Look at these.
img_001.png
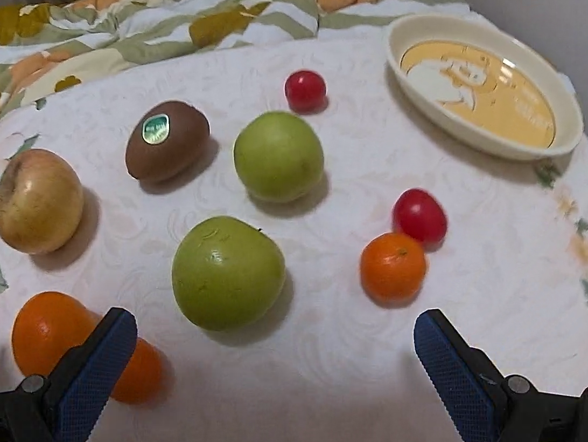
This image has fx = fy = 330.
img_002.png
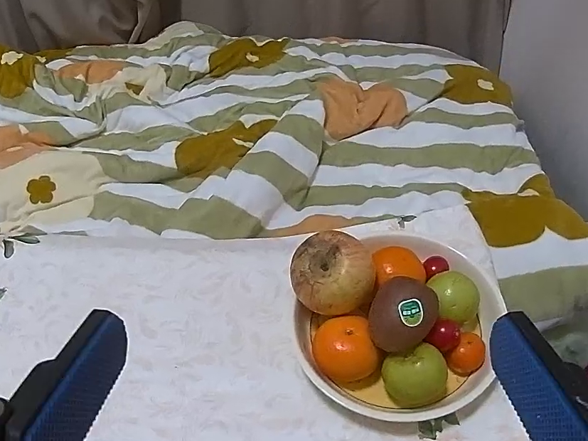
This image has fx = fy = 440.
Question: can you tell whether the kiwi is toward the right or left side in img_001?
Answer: left

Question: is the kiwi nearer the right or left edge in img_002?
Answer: right

